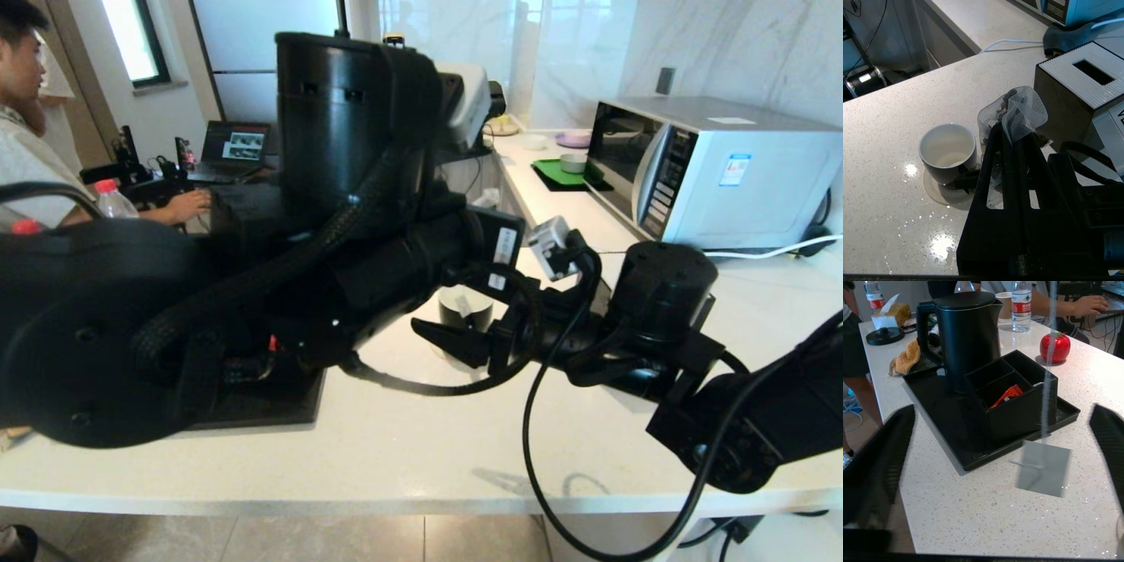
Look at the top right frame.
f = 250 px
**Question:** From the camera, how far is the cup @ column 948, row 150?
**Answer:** 0.438 m

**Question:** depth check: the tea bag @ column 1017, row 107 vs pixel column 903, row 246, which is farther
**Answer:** Pixel column 903, row 246

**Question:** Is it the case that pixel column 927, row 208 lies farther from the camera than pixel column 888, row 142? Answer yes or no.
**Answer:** No

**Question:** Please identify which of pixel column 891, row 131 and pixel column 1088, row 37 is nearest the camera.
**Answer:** Pixel column 891, row 131

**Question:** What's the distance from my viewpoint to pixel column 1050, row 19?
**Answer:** 0.724 m

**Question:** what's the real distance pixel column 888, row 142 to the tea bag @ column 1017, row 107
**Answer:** 0.466 m

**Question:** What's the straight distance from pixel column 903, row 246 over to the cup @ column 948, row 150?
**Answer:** 0.170 m

